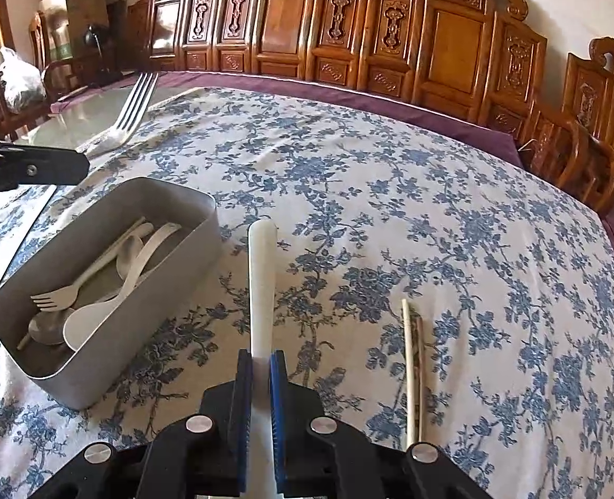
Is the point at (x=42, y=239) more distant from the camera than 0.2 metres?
Yes

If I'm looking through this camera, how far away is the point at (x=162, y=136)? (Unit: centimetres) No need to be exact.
Around 49 centimetres

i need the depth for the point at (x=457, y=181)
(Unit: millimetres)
Around 448 millimetres

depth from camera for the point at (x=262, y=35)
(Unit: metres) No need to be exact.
Around 1.22 metres

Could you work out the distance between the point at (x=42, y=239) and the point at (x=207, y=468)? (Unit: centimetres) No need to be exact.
Around 38 centimetres

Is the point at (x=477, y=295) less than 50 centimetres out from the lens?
Yes

